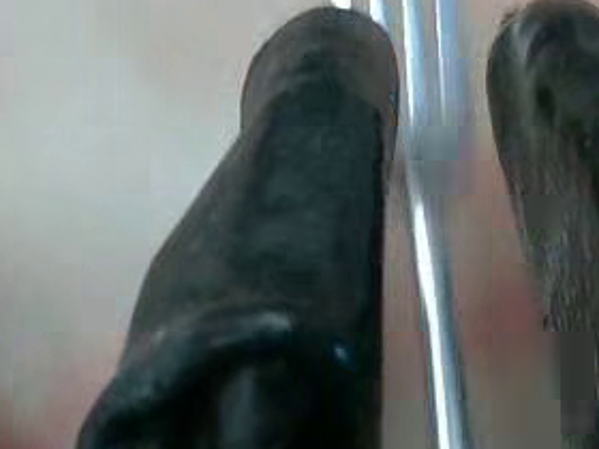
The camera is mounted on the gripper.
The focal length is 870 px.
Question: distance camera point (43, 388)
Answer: From the lens, point (43, 388) is about 12.9 centimeters away.

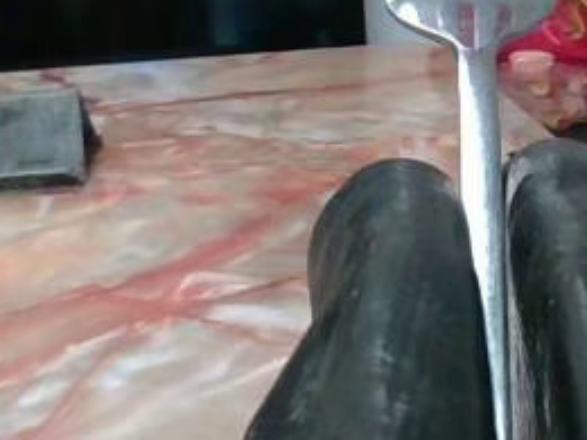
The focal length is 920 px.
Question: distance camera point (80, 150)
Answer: From the lens, point (80, 150) is about 62.5 centimeters away.

